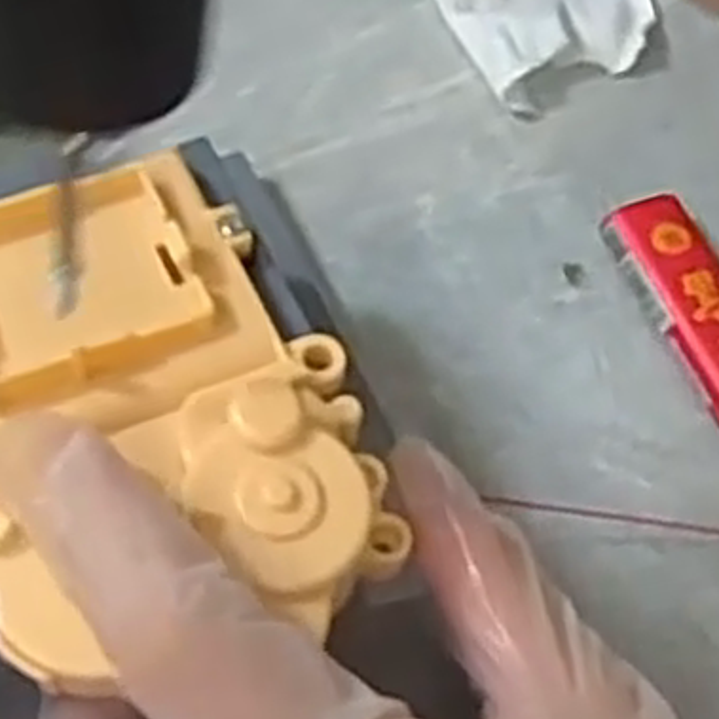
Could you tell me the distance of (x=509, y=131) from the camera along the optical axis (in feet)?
1.072

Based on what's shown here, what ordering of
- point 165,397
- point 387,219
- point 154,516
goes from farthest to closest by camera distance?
point 387,219
point 165,397
point 154,516

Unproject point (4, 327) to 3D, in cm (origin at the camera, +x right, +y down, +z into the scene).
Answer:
(-5.8, -0.5, 21.8)

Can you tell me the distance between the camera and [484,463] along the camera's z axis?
11.06 inches

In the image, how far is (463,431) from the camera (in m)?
0.285

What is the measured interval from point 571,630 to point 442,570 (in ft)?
0.074

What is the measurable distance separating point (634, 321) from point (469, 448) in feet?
0.157

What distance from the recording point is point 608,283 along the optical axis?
1.004 feet

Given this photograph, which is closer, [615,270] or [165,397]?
[165,397]

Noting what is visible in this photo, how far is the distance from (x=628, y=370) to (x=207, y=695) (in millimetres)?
149

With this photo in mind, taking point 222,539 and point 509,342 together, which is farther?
point 509,342

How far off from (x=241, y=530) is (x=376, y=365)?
0.321 ft

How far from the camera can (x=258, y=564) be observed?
0.196m

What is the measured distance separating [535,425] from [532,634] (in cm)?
7.9

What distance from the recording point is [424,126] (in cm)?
32.7

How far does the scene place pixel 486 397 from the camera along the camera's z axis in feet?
0.948

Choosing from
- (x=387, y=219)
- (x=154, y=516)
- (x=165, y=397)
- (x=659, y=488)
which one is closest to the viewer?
(x=154, y=516)

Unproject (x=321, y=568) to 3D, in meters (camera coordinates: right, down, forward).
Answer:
(-0.005, 0.030, 0.197)

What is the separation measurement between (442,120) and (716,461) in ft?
0.335

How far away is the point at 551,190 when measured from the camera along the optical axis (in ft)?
1.047

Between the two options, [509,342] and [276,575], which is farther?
[509,342]

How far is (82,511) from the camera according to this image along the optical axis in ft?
0.613

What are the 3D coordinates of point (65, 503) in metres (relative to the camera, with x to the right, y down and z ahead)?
(-0.041, 0.020, 0.188)
